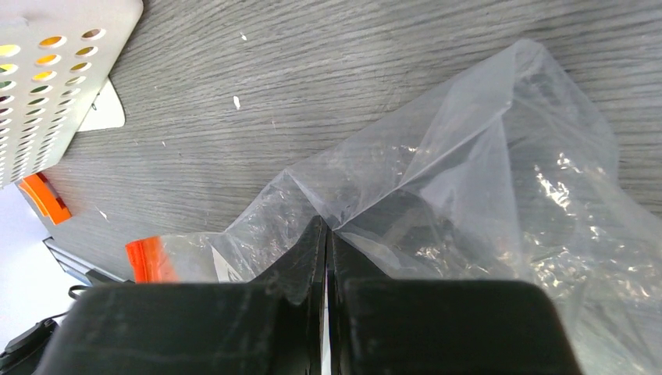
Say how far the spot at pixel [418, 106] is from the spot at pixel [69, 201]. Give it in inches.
17.5 inches
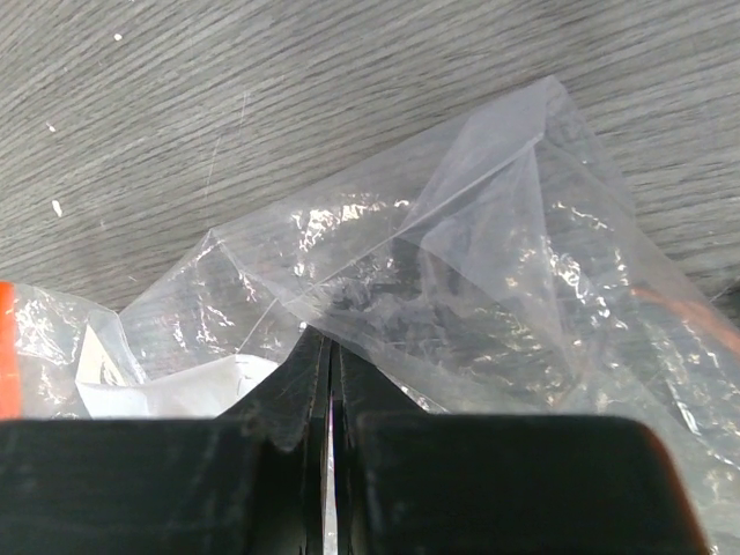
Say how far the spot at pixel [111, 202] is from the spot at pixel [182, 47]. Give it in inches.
2.4 inches
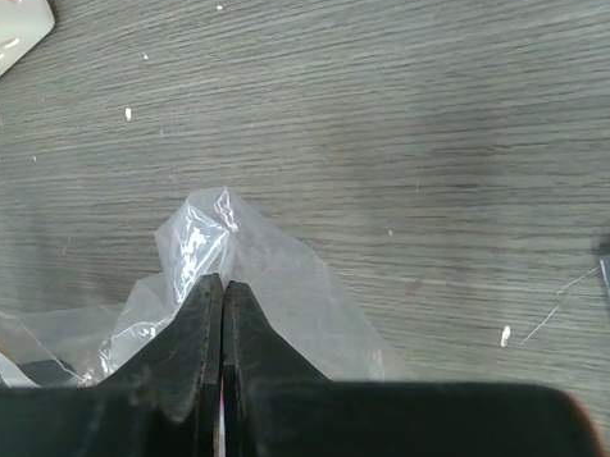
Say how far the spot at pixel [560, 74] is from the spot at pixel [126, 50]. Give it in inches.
6.9 inches
